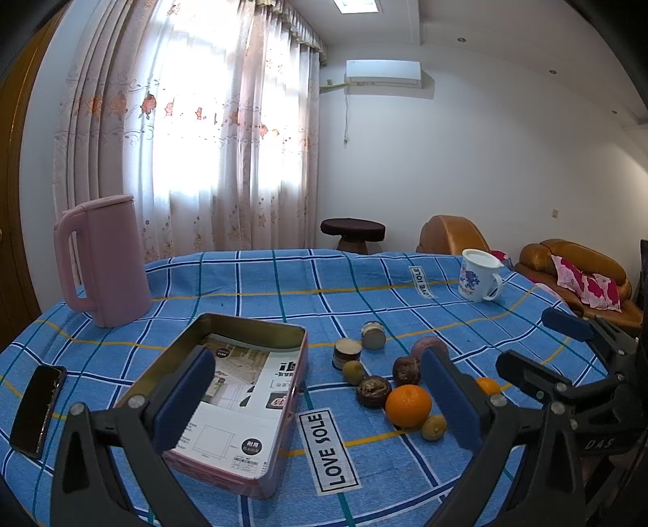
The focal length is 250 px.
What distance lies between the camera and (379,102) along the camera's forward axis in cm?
210.6

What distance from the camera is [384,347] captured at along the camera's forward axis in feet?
1.10

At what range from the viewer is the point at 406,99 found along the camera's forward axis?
6.532 feet

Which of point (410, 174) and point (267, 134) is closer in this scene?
point (267, 134)

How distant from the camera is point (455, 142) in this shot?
1991mm

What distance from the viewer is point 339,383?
0.882ft

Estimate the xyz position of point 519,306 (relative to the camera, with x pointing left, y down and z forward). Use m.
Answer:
(-0.443, 0.064, 0.406)

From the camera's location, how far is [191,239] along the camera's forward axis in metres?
1.19

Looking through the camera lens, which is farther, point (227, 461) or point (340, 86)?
point (340, 86)

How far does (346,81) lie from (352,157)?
932 mm

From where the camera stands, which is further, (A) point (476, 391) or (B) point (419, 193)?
(B) point (419, 193)

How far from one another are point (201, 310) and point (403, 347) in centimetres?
33.7

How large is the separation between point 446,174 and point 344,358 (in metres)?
2.56

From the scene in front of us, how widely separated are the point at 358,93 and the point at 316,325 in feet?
9.05

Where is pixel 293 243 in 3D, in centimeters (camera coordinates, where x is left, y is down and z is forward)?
(21.8, -31.5, 231.9)

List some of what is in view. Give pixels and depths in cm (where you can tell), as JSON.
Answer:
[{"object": "pink kettle", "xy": [103, 259]}, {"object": "open pink metal tin", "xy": [227, 410], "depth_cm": 21.8}, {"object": "black phone", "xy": [37, 410]}]

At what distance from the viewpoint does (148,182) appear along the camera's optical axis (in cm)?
84.1

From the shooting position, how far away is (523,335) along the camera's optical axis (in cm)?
34.0
